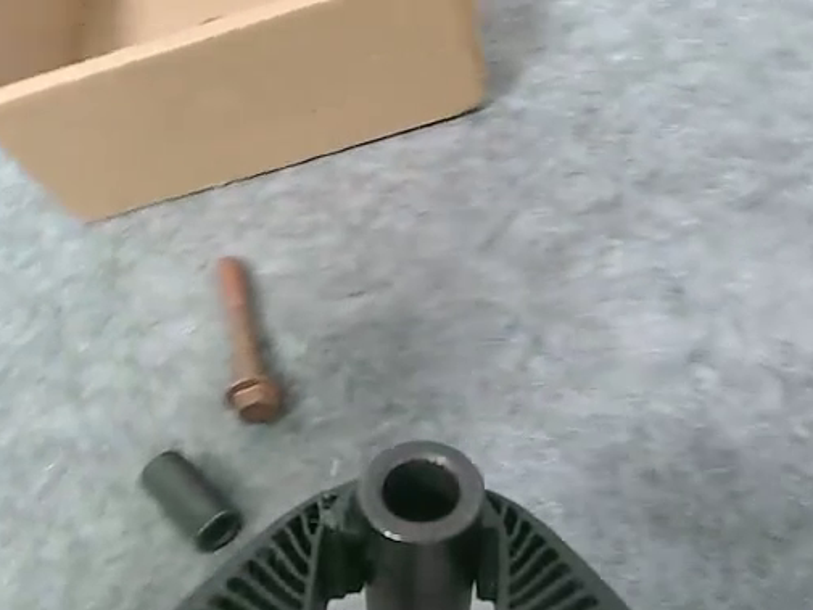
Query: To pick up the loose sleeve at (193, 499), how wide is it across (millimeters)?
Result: Approx. 18 mm.
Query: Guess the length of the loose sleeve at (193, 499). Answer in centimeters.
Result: Approx. 3.8 cm.
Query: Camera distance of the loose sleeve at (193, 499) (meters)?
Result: Approx. 0.234 m.
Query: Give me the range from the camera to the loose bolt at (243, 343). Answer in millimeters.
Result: Approx. 265 mm.
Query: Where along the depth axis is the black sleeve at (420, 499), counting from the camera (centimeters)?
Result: Approx. 11.3 cm.
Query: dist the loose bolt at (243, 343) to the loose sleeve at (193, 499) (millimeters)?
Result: Approx. 61 mm.
